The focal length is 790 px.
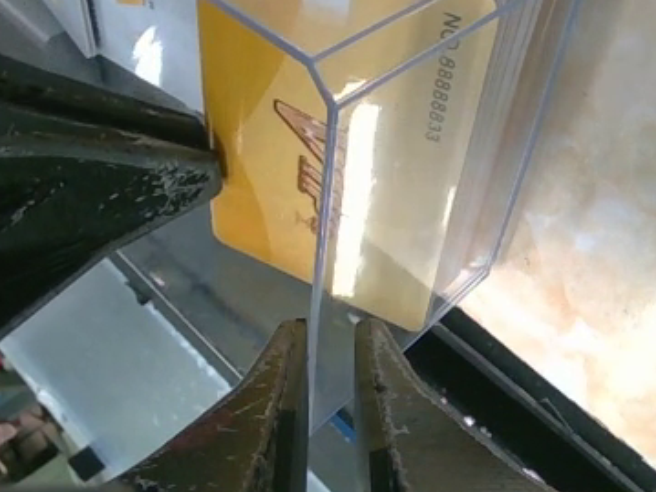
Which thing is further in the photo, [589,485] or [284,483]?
[589,485]

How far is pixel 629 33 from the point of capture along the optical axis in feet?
0.433

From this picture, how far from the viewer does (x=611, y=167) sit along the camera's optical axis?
0.150 meters

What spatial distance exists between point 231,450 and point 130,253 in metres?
0.296

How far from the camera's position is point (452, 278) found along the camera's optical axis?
17.3 centimetres

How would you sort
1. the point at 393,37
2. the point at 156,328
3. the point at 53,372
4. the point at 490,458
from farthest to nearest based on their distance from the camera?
the point at 53,372 > the point at 156,328 > the point at 393,37 > the point at 490,458

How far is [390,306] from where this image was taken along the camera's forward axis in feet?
0.579

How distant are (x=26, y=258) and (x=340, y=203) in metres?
0.062

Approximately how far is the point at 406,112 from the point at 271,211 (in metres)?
0.049

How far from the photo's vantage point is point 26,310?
0.515 feet

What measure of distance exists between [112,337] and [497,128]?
38.7 cm

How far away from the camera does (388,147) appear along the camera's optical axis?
146 millimetres

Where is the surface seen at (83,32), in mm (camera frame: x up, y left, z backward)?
(62, 71, -231)

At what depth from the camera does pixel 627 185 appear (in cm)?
14.9

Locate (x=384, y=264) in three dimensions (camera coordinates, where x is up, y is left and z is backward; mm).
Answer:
(-4, -12, -168)

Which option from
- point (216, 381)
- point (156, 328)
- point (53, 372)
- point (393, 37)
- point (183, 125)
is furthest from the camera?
point (53, 372)

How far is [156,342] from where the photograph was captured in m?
0.421

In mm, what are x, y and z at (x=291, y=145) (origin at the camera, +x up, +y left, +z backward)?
(21, 7, -162)

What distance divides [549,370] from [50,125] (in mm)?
129

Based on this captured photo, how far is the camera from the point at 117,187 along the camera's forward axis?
0.156m

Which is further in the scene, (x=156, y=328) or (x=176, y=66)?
(x=156, y=328)

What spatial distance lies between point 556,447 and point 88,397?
1.624 ft

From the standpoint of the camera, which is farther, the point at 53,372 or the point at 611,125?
the point at 53,372
